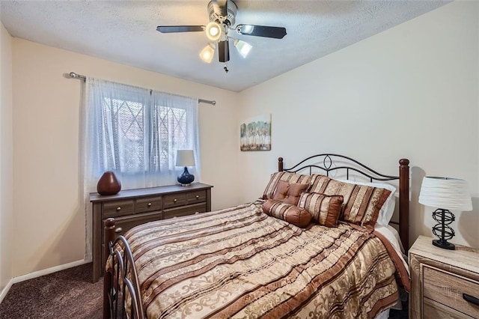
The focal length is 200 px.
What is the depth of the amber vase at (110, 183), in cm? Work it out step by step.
Opposite edges: (96, 186), (121, 186)
Actual size ≈ 29.5 cm
Size in the image = 121 - 96 = 25 px
Distance from the camera = focal length × actual size / size in the image = 200 × 29.5 / 25 = 236.0 cm
